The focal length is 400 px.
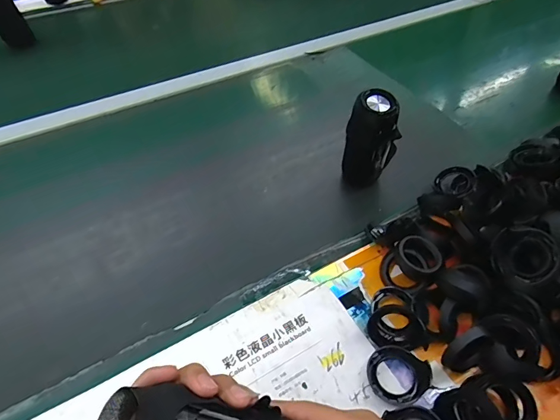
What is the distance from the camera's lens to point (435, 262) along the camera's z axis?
0.499m

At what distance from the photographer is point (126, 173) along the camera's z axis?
0.925 metres

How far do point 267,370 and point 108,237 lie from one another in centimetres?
32.0

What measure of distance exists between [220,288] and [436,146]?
1.995 ft

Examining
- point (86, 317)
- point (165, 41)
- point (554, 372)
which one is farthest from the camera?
point (165, 41)

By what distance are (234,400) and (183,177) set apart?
463 mm

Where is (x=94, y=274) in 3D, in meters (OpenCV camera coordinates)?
(-0.247, 0.087, 0.545)

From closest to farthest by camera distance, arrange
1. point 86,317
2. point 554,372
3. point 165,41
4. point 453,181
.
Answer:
point 554,372 < point 86,317 < point 453,181 < point 165,41

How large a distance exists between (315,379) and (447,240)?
0.814 feet

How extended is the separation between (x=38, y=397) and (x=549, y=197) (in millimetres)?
645

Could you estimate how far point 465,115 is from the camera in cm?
76.3

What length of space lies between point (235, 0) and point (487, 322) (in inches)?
54.24

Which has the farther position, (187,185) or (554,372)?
(187,185)

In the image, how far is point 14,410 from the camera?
427 millimetres

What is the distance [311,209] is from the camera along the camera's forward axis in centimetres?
63.2

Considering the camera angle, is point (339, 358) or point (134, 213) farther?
point (134, 213)

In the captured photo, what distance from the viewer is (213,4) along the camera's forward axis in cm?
142.3

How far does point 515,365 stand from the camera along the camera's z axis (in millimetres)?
388

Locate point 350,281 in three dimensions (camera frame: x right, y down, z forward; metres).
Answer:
(0.092, 0.093, 0.514)

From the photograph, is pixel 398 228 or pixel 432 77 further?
pixel 432 77

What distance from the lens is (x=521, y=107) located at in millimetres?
776

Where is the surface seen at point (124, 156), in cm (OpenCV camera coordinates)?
(-34.8, -12.0, 91.5)

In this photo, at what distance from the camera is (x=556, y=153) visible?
551 mm
